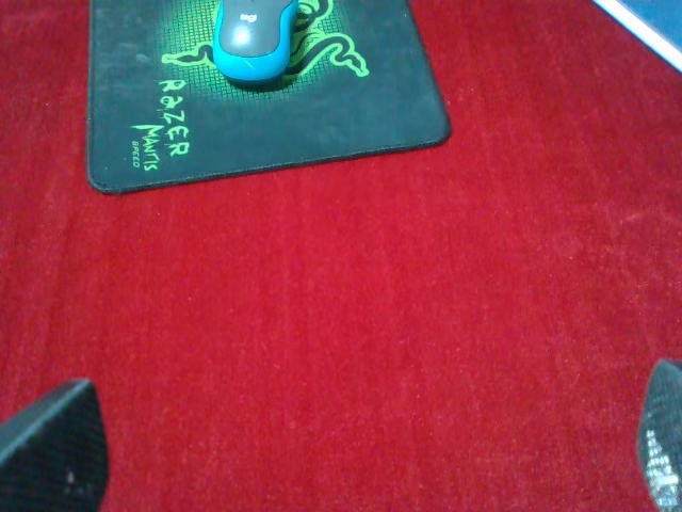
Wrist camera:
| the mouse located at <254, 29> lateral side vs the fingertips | left |
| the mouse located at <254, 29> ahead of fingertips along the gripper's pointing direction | 37.5 centimetres |
